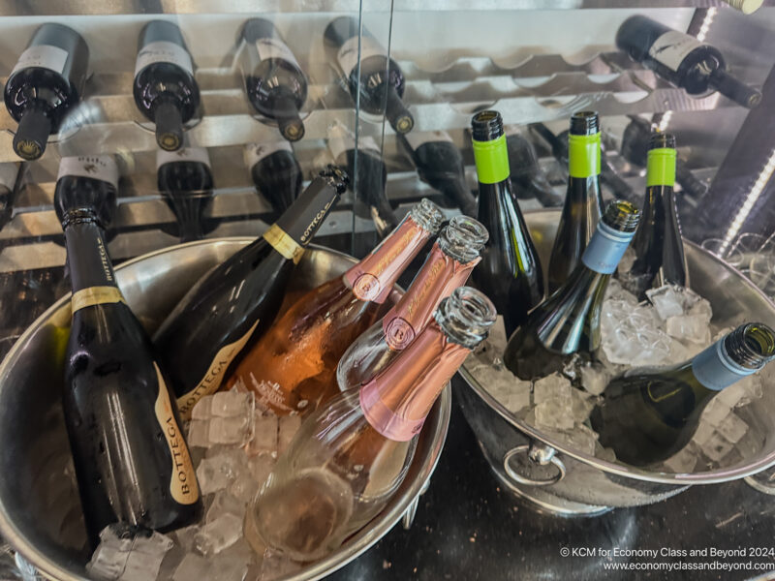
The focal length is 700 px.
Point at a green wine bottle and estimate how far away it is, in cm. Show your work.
Location: (504, 229)
Edge pixels: (484, 112), (517, 325)
Size in the image = √((517 - 484)² + (325 - 112)²) = 216 px
Physical size ≈ 21.2 cm
Depth = focal length · physical size / size in the image = 700 · 21.2 / 216 = 68.7 cm
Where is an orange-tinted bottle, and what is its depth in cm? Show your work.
Location: (330, 321)
Edge pixels: (259, 403), (437, 207)
Size in the image = √((437 - 259)² + (403 - 207)²) = 265 px
Physical size ≈ 22.7 cm
Depth = focal length · physical size / size in the image = 700 · 22.7 / 265 = 60.0 cm
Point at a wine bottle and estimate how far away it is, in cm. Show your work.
Location: (115, 385)
Edge pixels: (69, 159), (150, 528)
Size in the image = √((150 - 69)² + (528 - 159)²) = 378 px
Physical size ≈ 28.9 cm
Depth = focal length · physical size / size in the image = 700 · 28.9 / 378 = 53.5 cm
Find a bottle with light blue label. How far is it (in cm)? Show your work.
Location: (573, 301)
Edge pixels: (523, 379), (634, 206)
Size in the image = √((634 - 523)² + (379 - 206)²) = 206 px
Physical size ≈ 18.1 cm
Depth = focal length · physical size / size in the image = 700 · 18.1 / 206 = 61.5 cm
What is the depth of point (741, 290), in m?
0.645
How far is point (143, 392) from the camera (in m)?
0.546
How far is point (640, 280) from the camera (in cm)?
73.3
